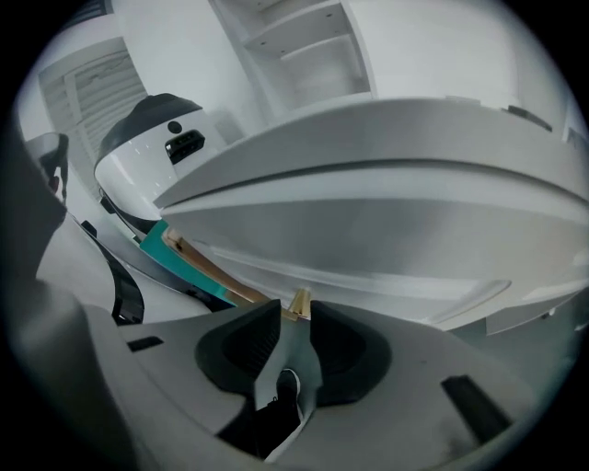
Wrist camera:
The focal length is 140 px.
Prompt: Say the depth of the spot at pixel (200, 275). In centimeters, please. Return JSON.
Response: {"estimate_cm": 37.8}

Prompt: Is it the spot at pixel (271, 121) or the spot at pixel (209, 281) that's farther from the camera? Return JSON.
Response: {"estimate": "spot at pixel (209, 281)"}

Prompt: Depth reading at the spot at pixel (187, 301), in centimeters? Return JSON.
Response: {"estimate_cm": 51.3}

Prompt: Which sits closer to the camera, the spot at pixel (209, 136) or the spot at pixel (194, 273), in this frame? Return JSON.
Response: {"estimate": "spot at pixel (194, 273)"}

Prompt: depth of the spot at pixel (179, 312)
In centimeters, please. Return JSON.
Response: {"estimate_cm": 43.5}

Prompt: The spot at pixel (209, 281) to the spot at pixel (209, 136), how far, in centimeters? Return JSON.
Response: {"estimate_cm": 56.6}

